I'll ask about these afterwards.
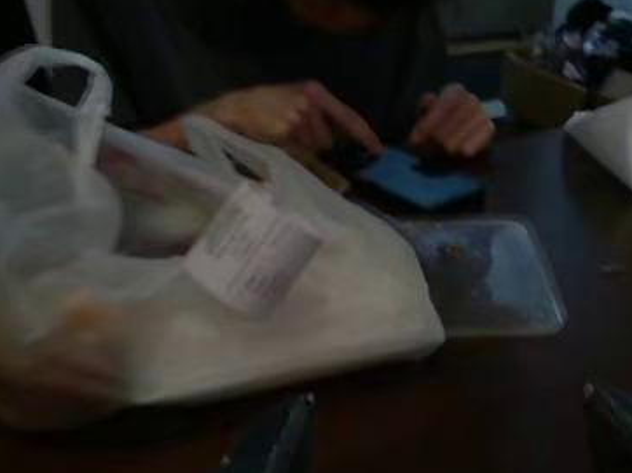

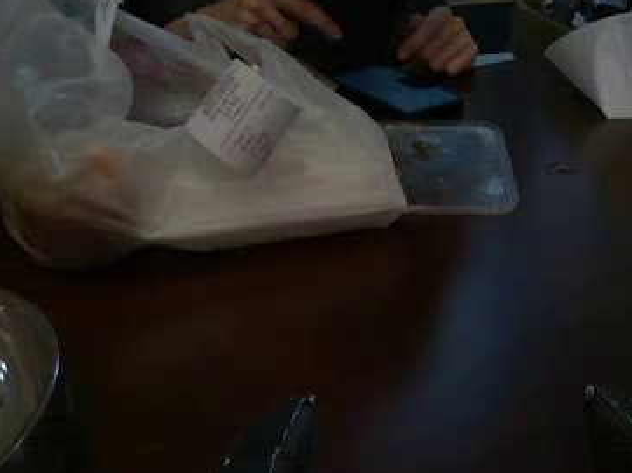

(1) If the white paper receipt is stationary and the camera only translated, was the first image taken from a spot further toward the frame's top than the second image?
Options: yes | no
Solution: yes
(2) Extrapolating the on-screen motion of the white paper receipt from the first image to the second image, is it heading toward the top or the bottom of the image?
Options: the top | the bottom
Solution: the top
